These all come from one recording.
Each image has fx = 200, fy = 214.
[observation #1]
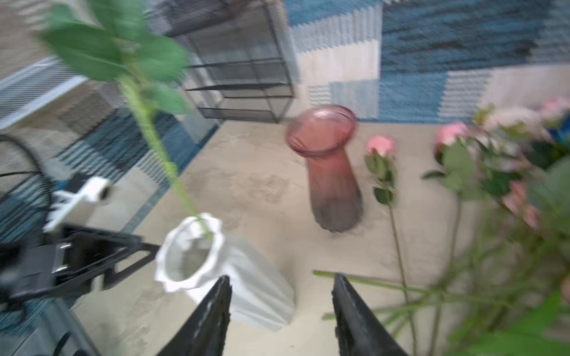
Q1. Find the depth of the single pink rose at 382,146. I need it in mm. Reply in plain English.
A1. Looks like 449 millimeters.

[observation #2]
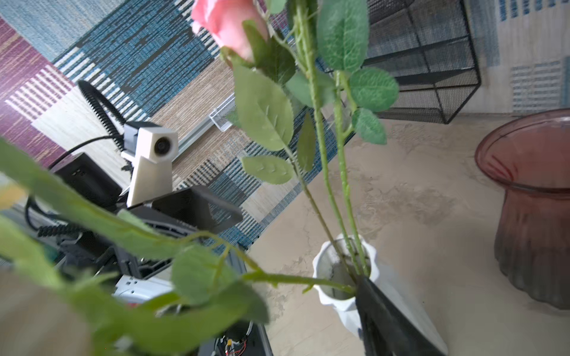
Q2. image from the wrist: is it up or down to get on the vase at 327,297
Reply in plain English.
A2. Head down to aim at the vase at 327,297.

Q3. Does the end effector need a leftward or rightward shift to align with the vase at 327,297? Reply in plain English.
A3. right

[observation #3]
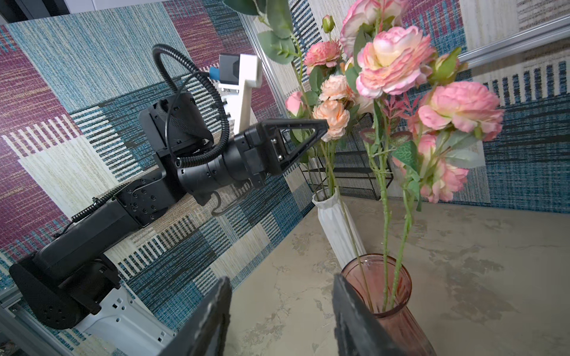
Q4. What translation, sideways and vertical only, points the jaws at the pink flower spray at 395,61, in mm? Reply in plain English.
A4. 111 millimeters right and 93 millimeters up, roughly.

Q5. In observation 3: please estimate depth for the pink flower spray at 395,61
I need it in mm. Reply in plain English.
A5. Its depth is about 191 millimeters.

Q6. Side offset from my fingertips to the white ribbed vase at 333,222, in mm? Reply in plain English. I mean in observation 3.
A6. Just about 132 millimeters right.

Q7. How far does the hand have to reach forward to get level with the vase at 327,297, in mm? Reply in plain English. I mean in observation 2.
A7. Around 57 millimeters to go.

